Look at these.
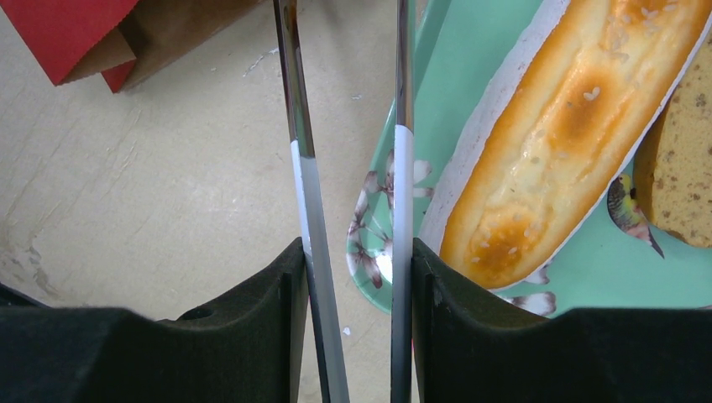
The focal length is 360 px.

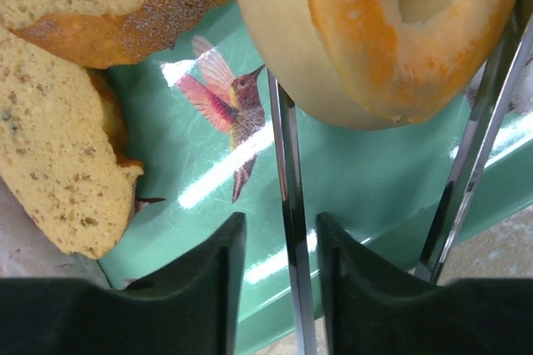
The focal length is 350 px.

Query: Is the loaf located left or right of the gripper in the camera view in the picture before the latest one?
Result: right
